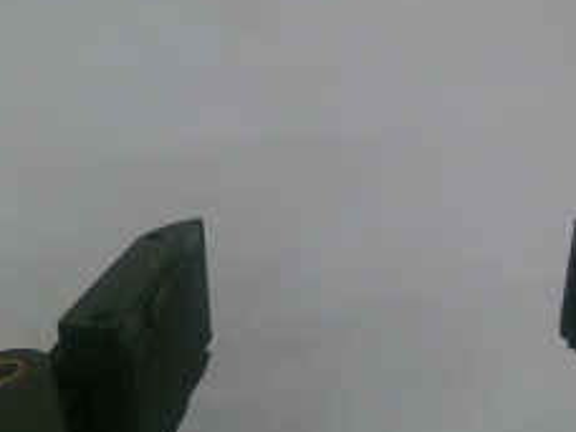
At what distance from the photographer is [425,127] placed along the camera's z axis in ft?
0.693

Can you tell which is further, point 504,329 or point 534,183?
point 534,183

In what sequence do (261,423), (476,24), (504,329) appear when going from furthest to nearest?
(476,24), (504,329), (261,423)

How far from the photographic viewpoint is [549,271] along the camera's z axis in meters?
0.177

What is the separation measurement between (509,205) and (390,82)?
7.1 cm

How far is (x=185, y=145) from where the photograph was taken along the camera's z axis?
0.191 meters

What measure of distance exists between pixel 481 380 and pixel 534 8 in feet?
0.674

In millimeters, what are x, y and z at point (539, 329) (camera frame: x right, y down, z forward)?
(79, 35, 164)

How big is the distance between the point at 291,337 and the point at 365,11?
163 mm

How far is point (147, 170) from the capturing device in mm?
183

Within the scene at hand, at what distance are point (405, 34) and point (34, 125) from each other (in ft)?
0.510

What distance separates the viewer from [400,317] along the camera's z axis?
0.161m

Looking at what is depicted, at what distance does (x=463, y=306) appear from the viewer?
166 mm

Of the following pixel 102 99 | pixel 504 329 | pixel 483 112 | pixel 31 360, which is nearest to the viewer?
pixel 31 360

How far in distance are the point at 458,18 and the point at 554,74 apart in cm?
5.2

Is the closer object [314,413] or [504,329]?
[314,413]

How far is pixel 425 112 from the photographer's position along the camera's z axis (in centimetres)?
21.6

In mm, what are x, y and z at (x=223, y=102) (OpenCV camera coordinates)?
(-23, -41, 205)

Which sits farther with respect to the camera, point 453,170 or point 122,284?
point 453,170

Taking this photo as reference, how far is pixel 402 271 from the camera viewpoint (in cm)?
17.1

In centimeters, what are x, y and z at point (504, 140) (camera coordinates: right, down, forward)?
(8.6, -3.0, 21.3)

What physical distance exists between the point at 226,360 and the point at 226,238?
3.9cm

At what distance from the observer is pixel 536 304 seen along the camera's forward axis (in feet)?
0.555
